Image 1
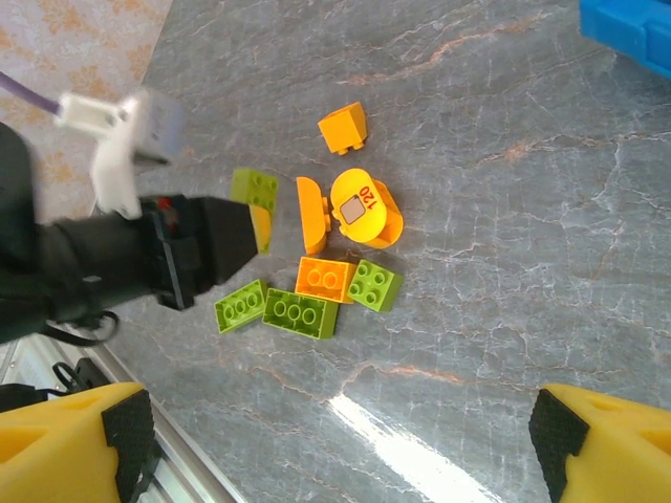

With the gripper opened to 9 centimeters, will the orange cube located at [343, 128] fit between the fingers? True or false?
true

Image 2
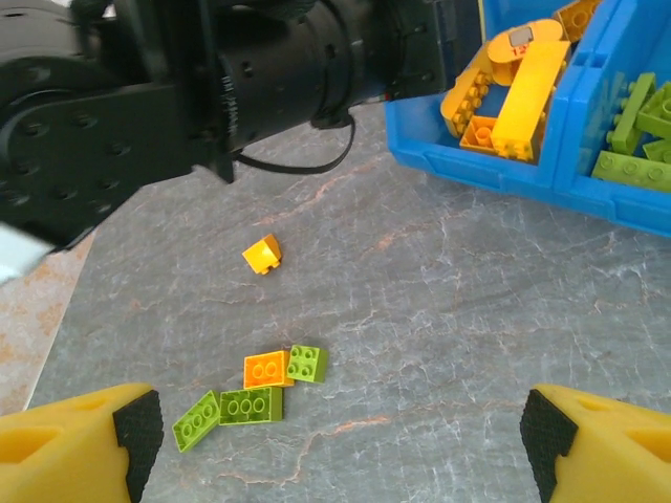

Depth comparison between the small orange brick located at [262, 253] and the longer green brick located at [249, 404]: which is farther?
the small orange brick

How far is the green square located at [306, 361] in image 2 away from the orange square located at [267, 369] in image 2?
around 4.5 centimeters

